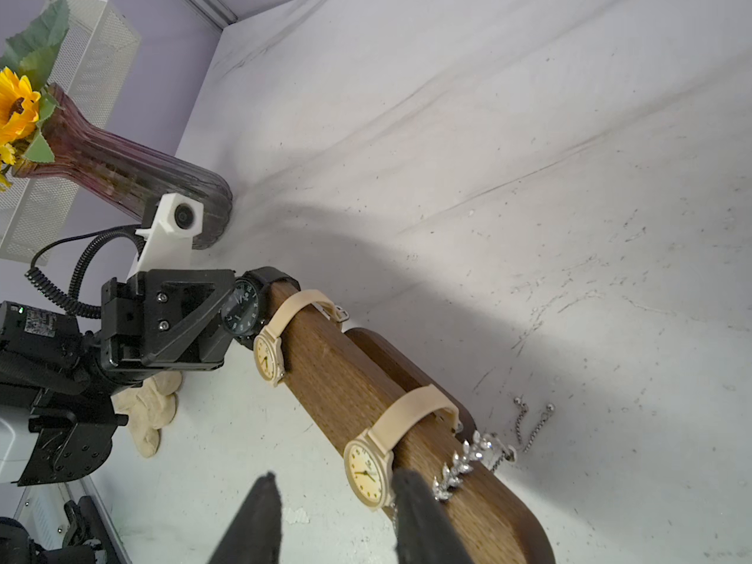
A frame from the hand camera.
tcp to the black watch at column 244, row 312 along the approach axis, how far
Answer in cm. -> Around 18.3 cm to go.
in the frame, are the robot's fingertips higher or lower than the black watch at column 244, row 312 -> The robot's fingertips are lower in the frame.
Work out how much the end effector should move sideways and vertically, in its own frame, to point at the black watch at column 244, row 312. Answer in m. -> It's 0.067 m left and 0.069 m down in the gripper's frame.
